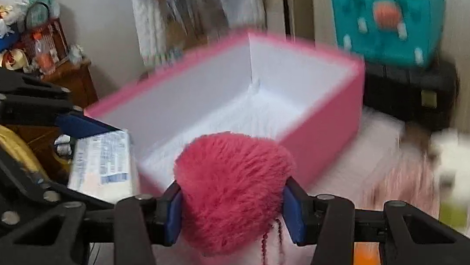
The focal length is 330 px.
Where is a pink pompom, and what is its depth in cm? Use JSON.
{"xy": [230, 178], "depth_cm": 12.8}
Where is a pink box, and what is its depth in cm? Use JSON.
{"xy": [296, 93], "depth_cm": 48.8}
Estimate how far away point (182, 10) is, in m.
1.729
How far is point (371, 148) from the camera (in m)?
0.409
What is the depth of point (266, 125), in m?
0.472
